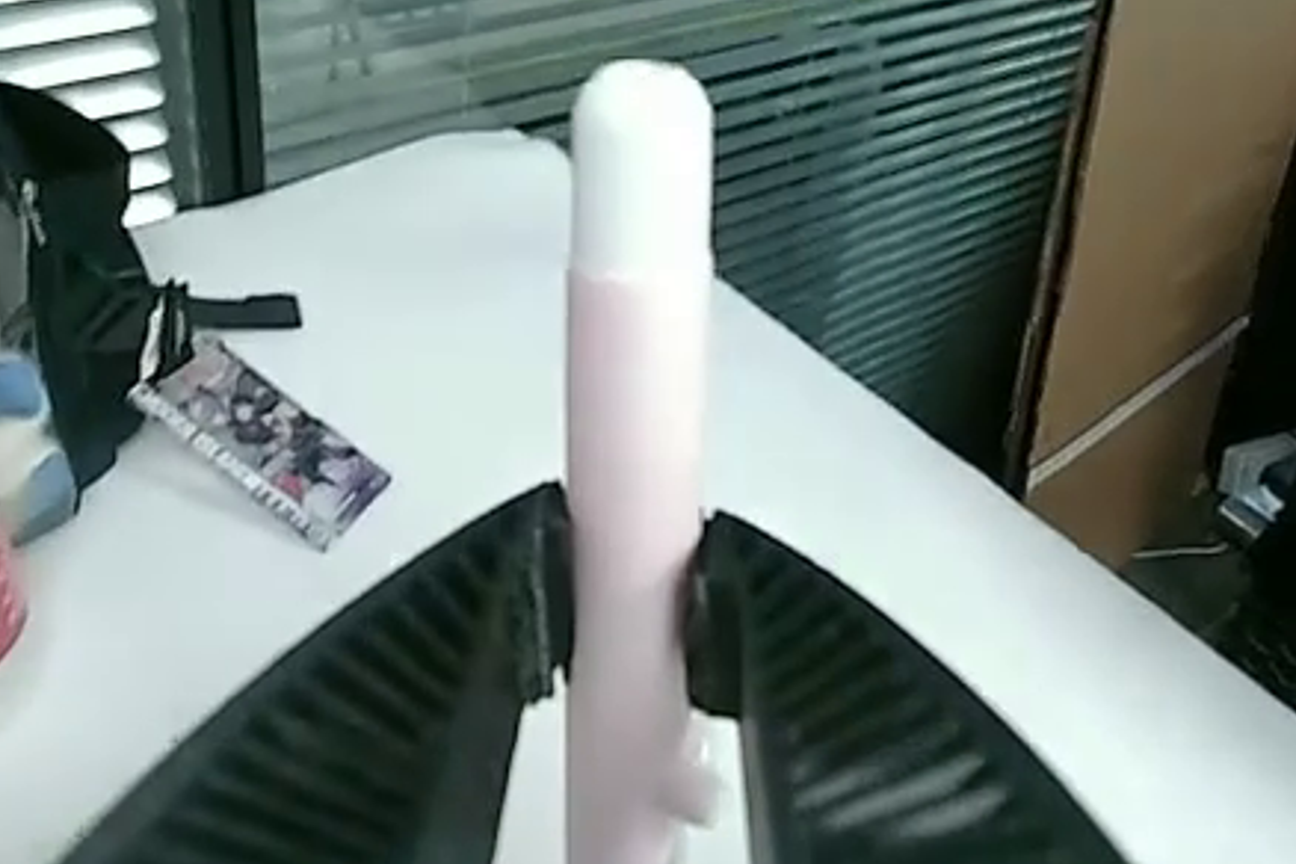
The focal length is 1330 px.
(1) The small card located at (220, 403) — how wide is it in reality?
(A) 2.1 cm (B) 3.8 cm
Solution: B
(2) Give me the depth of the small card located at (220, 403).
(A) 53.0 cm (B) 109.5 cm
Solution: A
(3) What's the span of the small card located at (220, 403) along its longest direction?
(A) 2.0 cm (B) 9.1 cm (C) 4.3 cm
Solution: B
